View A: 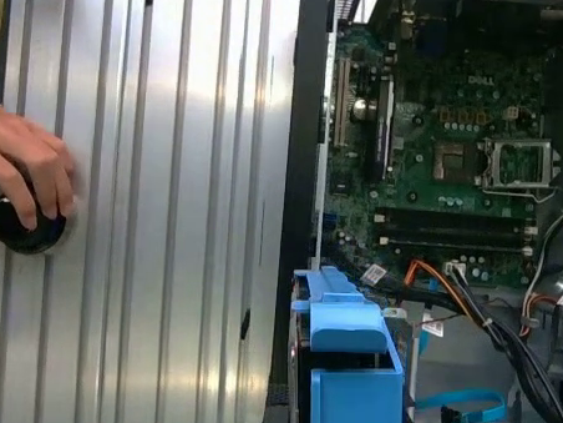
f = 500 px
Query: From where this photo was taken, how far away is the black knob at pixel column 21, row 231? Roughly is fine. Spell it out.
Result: Forty-five centimetres.
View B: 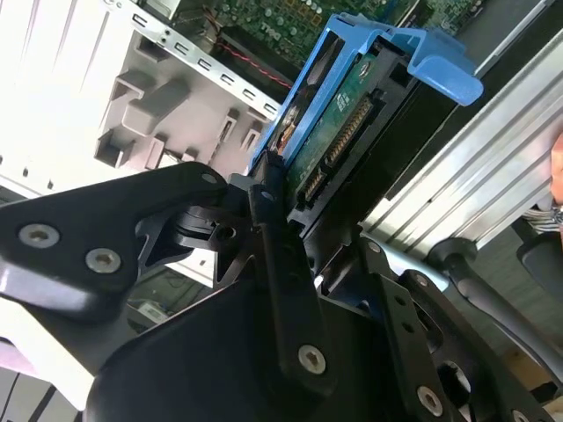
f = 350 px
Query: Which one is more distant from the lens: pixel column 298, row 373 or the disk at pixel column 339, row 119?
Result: The disk at pixel column 339, row 119.
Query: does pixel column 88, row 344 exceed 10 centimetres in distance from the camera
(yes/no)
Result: No.
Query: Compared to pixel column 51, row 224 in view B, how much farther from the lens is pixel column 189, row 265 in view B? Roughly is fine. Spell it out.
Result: Fifty-seven centimetres.
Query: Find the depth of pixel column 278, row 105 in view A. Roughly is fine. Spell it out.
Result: Fifty-one centimetres.
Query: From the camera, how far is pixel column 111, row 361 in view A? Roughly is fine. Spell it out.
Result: Forty-nine centimetres.
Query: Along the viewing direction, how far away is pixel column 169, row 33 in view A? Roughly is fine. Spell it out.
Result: Fifty-one centimetres.
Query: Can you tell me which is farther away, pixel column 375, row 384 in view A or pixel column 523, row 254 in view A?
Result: Pixel column 523, row 254 in view A.
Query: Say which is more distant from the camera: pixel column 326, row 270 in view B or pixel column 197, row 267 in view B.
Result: Pixel column 197, row 267 in view B.
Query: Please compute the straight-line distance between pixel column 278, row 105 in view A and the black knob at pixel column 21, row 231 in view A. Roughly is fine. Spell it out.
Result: Twenty-seven centimetres.
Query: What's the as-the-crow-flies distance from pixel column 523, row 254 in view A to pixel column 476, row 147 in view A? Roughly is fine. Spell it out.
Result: Eleven centimetres.
